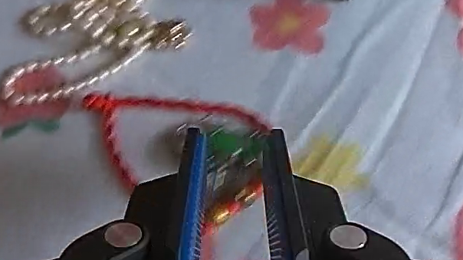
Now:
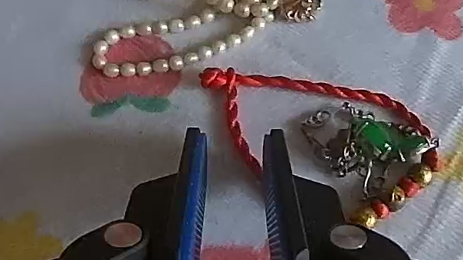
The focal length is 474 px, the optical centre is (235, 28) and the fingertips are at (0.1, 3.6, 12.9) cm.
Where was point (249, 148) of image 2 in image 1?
[121, 162]
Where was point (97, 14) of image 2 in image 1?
[6, 54]
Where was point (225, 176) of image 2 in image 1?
[103, 184]
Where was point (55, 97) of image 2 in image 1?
out of view
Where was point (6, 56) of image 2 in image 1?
out of view
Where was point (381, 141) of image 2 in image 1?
[233, 148]
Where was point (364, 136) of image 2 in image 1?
[216, 144]
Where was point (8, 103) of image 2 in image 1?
out of view
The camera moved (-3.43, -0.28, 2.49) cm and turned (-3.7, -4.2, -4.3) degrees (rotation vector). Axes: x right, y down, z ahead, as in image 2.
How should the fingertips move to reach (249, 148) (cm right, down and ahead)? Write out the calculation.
Same point in image 1: (121, 162)
Lens distortion: small
With the camera's turn undone = (121, 162) rotated by (3.7, 4.2, 4.3) degrees = (150, 120)
Shift in x = 150 - 249 = -99 px
Pixels from centre = 150 - 235 = -85 px
Depth = (focal length × move right - pixels from centre × move ahead) / shift = (474 × (-3.43) - (-85) × 2.49) / (-99) = (-1625.82 - (-211.65)) / (-99) = -1414.17 / (-99) = 14.3 cm
Right of the camera = (x - centre x) × depth / focal length = (249 - 235) × 14.3 / 474 = 0.4 cm
Down from the camera = (y - centre y) × depth / focal length = (148 - 28) × 14.3 / 474 = 3.6 cm
From the fingertips = (right, down, depth) - fingertips = (0.4, 3.6, 14.3) - (0.1, 3.6, 12.9) = (0.3, 0.0, 1.4) cm
Between the fingers? maybe
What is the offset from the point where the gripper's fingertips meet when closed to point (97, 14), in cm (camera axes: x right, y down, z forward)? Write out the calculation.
Same point in image 1: (6, 54)
Lens distortion: too large to triangulate
Depth ≈ 17.1 cm
Right of the camera = (x - centre x) × depth / focal length = (97 - 235) × 17.1 / 474 = -5.0 cm
Down from the camera = (y - centre y) × depth / focal length = (14 - 28) × 17.1 / 474 = -0.5 cm
From the fingertips = (right, down, depth) - fingertips = (-5.0, -0.5, 17.1) - (0.1, 3.6, 12.9) = (-5.1, -4.1, 4.2) cm
Between the fingers? no
